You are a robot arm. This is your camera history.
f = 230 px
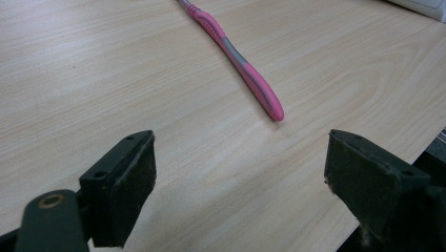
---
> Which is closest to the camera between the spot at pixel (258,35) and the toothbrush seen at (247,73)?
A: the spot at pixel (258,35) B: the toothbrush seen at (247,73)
B
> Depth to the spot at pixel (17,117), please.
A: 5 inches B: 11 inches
A
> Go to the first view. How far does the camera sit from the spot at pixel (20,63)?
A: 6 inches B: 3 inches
A
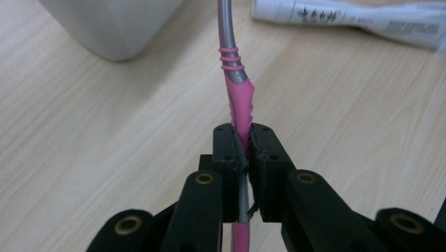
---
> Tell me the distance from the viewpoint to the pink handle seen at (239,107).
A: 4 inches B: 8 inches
A
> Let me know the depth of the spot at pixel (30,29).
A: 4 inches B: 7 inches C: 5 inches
B
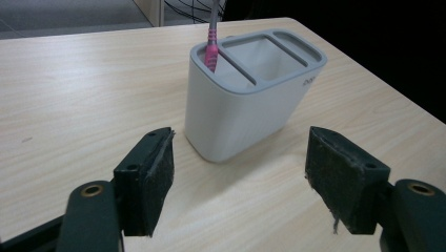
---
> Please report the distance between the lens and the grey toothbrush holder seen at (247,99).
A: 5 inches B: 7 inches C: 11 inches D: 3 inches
B
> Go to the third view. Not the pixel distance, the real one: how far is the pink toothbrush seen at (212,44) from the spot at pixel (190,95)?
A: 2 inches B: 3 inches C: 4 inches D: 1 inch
A
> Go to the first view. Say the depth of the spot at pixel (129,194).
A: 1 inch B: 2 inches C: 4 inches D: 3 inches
D
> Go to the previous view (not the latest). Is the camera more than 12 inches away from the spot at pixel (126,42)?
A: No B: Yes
A
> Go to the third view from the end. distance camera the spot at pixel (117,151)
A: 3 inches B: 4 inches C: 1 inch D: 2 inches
A
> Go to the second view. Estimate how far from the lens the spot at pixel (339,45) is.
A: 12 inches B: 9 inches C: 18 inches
B
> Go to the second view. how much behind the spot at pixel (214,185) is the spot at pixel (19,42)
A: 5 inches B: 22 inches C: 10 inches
A
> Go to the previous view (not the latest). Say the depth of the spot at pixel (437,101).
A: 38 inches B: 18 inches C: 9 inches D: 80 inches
C
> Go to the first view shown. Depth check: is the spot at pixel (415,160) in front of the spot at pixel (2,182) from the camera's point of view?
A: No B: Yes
A
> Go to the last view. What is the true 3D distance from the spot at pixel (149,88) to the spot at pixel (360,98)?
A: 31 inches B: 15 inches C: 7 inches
B
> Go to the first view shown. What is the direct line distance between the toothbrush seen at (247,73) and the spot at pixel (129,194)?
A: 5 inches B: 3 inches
A
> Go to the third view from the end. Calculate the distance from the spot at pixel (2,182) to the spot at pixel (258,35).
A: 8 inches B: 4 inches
A
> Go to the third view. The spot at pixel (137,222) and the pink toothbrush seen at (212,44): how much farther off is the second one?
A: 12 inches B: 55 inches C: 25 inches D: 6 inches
D
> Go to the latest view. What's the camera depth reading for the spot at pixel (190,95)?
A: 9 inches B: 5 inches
A
